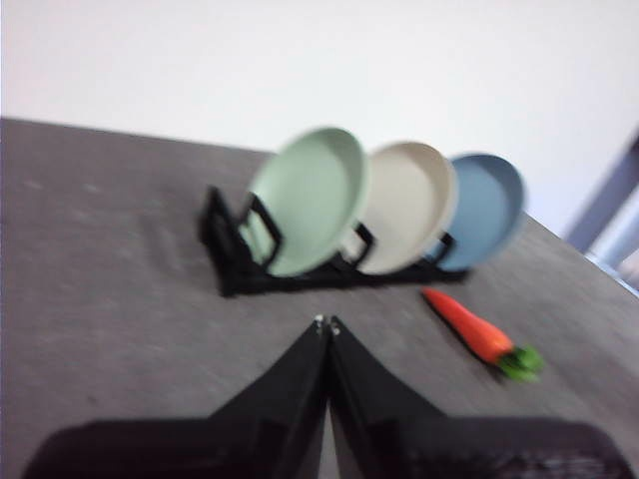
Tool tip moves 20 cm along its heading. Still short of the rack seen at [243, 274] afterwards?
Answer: yes
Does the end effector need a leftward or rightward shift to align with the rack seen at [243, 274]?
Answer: left
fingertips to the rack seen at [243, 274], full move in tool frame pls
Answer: left 9.5 cm; down 14.5 cm; forward 35.2 cm
